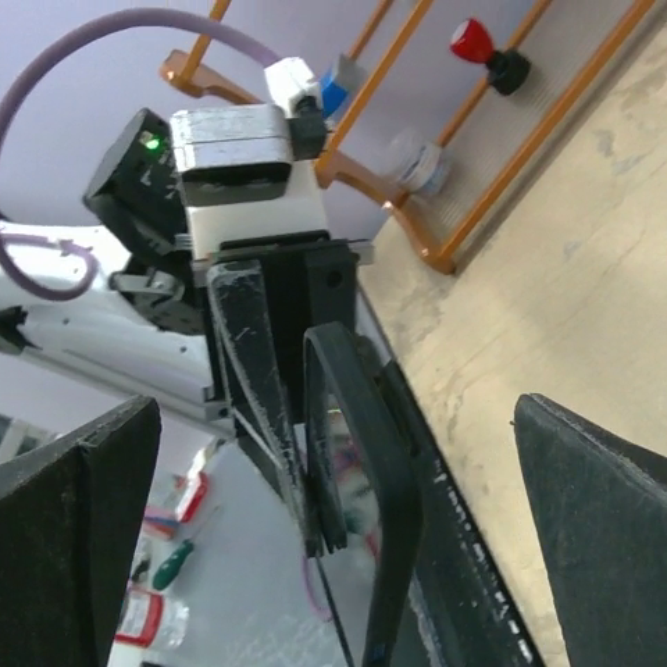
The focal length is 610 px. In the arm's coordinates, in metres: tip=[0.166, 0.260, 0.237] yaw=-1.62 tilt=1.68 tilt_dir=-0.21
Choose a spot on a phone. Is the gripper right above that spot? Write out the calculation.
Phone: pixel (386, 507)
Where the gripper would land: (394, 432)
Error right in the image ≈ -0.009 m
Error up in the image ≈ -0.016 m
Image right, in the arm's axes = (cos(yaw), sin(yaw)) = (cos(-1.62), sin(-1.62)) = (-0.049, -0.999)
Image up, in the arm's axes = (-sin(yaw), cos(yaw)) = (0.999, -0.049)
Move = error right × image right + error up × image up = -0.009 × (-0.049, -0.999) + (-0.016) × (0.999, -0.049) = (-0.016, 0.010) m
Target = tip + move = (0.166, 0.260) + (-0.016, 0.010) = (0.150, 0.270) m
Length of the move = √((-0.016)² + 0.010²) = 0.019 m
Lined up (within 0.02 m)? 0.019 < 0.02, so yes
